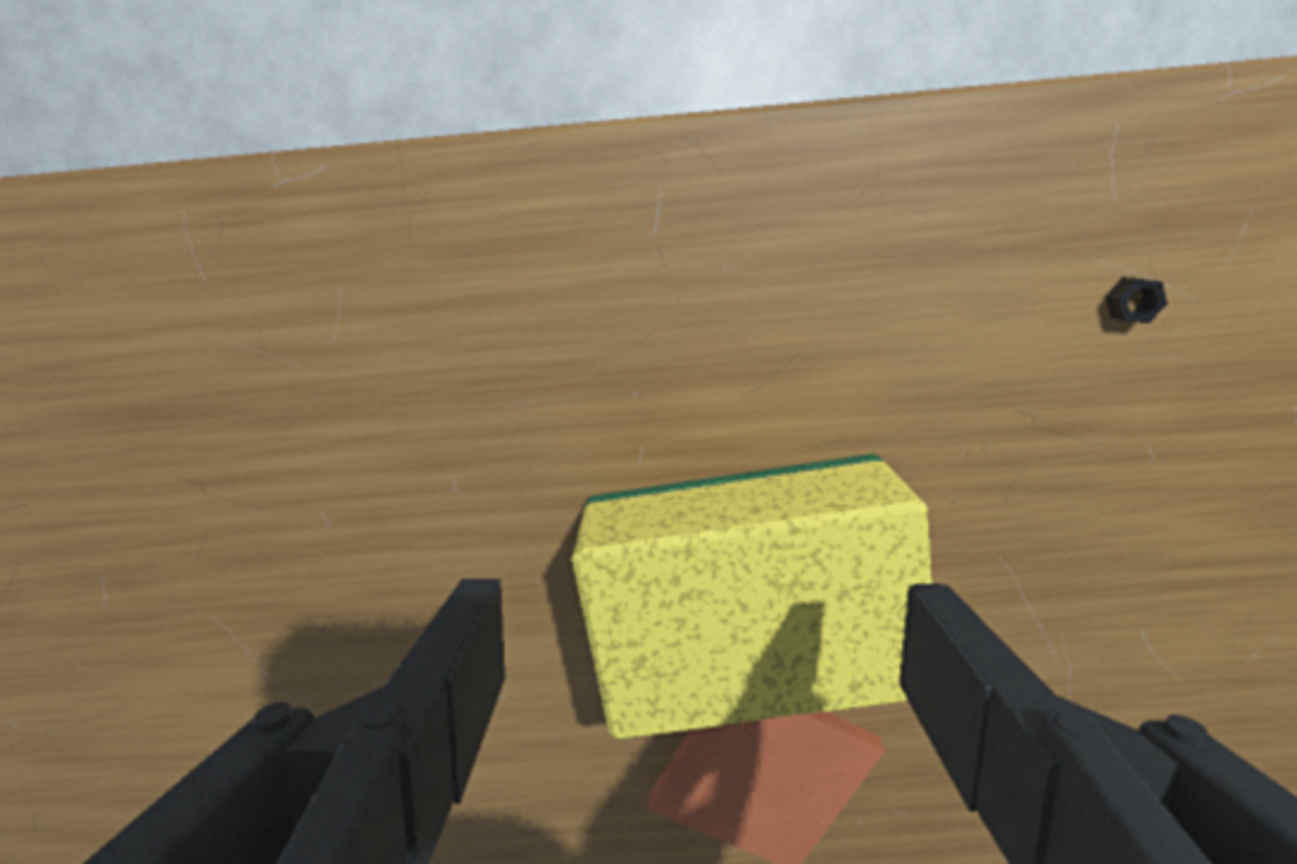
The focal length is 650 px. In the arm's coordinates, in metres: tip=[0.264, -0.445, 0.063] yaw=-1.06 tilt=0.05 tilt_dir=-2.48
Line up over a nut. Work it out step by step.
Nut: pixel (1145, 305)
Going straight down, the gripper lands at: (691, 541)
Error right in the picture ≈ 0.139 m
Error up in the picture ≈ 0.060 m
Picture right, in the arm's axes = (cos(yaw), sin(yaw)) = (cos(-1.06), sin(-1.06)) = (0.489, -0.872)
Picture up, in the arm's axes = (-sin(yaw), cos(yaw)) = (0.872, 0.489)
Move = error right × picture right + error up × picture up = 0.139 × (0.489, -0.872) + 0.060 × (0.872, 0.489) = (0.120, -0.092) m
New position = tip + move = (0.264, -0.445) + (0.120, -0.092) = (0.384, -0.537) m
Distance to move = √(0.120² + (-0.092)²) = 0.151 m
Lined up to begin with (within 0.02 m)? 0.151 ≥ 0.02, so no
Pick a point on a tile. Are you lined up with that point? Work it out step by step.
Tile: pixel (767, 781)
Going straight down, the gripper lands at: (691, 541)
Error right in the picture ≈ 0.032 m
Error up in the picture ≈ -0.113 m
Picture right, in the arm's axes = (cos(yaw), sin(yaw)) = (cos(-1.06), sin(-1.06)) = (0.489, -0.872)
Picture up, in the arm's axes = (-sin(yaw), cos(yaw)) = (0.872, 0.489)
Move = error right × picture right + error up × picture up = 0.032 × (0.489, -0.872) + (-0.113) × (0.872, 0.489) = (-0.083, -0.083) m
New position = tip + move = (0.264, -0.445) + (-0.083, -0.083) = (0.181, -0.528) m
Distance to move = √((-0.083)² + (-0.083)²) = 0.117 m
Lined up (within 0.02 m)? 0.117 ≥ 0.02, so no
